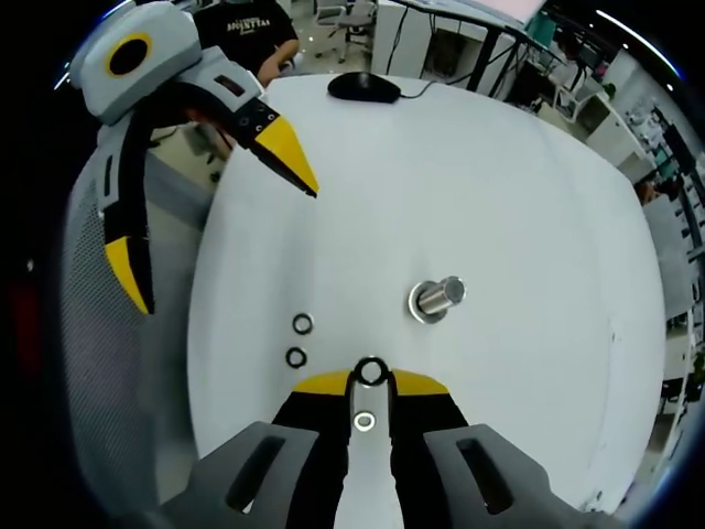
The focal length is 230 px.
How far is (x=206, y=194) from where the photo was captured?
223mm

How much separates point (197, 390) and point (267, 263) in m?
0.150

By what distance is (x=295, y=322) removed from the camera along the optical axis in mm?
191

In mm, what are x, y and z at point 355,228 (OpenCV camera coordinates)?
(-5, -39, 218)

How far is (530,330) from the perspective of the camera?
0.196 m

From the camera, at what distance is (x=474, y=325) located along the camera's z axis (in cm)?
19.6

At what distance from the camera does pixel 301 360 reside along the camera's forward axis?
0.182 m

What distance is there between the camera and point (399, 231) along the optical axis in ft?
0.719

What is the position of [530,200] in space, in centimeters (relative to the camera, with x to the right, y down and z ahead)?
(22.9, -9.4, 24.5)

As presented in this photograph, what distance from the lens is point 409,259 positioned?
0.694 feet

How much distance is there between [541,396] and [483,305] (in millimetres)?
139

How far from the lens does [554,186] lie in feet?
0.854

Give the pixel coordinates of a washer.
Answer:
(371, 371)

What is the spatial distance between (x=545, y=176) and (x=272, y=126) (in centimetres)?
38.6

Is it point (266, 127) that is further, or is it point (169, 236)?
point (169, 236)

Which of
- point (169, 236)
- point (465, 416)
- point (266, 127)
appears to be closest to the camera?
point (266, 127)

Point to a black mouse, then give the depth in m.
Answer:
[364, 89], 0.266 m

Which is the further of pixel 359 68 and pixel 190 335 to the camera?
pixel 359 68

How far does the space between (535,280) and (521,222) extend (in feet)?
0.241
